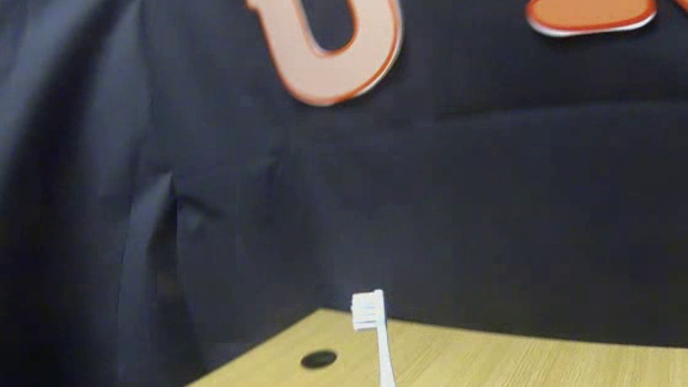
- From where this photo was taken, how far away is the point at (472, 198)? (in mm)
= 500
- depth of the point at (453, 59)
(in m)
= 0.476
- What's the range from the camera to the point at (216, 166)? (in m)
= 0.766
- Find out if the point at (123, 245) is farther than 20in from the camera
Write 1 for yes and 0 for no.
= 1
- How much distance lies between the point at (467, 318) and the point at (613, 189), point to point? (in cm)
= 30.6
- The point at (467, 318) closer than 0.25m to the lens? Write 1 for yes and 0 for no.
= 0
